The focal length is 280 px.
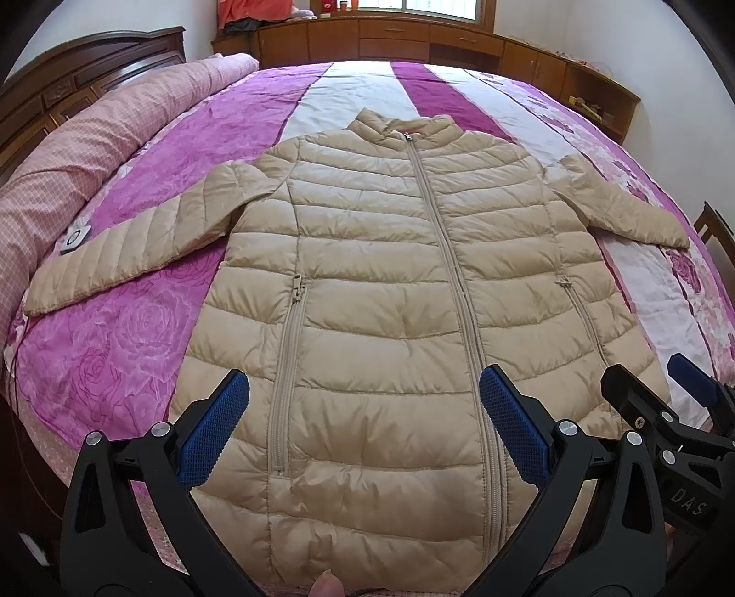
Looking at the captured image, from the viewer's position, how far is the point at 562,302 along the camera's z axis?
8.22 inches

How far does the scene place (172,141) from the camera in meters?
0.516

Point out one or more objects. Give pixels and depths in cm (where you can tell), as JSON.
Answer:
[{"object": "rolled pink checked quilt", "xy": [69, 156]}, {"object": "bed", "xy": [115, 349]}, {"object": "dark wooden headboard", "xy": [69, 78]}, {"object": "long beige quilted jacket", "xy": [381, 294], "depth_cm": 21.6}]

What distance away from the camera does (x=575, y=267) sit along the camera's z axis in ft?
0.764

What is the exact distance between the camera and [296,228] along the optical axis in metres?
0.263

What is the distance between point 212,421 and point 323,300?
146 mm

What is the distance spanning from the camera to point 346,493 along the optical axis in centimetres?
12.9

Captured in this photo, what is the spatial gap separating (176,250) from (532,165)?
0.484 metres

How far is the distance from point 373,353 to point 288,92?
2.789 feet

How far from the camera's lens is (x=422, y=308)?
0.207 meters

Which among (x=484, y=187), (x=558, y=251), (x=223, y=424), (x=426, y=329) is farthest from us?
(x=484, y=187)

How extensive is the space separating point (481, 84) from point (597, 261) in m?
1.022

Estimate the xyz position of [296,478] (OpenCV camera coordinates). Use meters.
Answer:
(-0.039, 0.109, 0.135)

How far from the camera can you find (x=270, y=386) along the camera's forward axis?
0.170 meters

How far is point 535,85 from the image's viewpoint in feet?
4.646

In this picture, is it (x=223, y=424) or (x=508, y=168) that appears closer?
(x=223, y=424)

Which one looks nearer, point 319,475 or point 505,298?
point 319,475

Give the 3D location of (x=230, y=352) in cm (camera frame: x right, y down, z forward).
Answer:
(-9.6, 4.3, 18.4)
